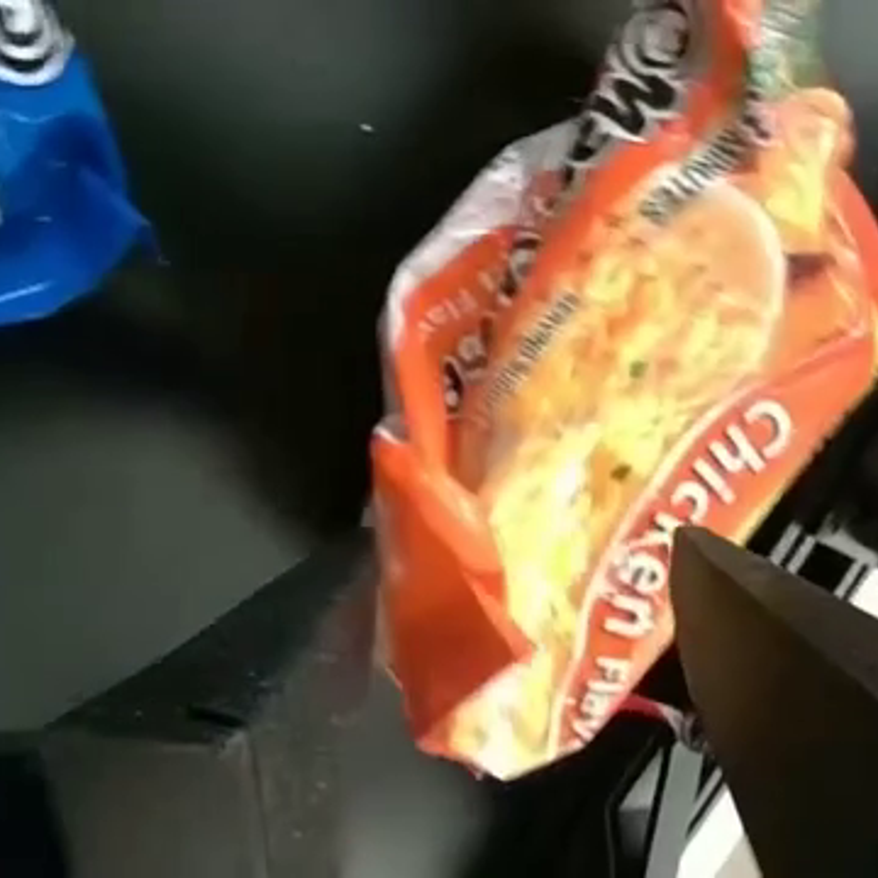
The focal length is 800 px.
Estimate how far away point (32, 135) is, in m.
0.078
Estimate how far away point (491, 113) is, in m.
0.128
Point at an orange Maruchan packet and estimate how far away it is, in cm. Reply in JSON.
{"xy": [649, 315], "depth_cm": 11.3}
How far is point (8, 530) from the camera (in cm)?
11.6
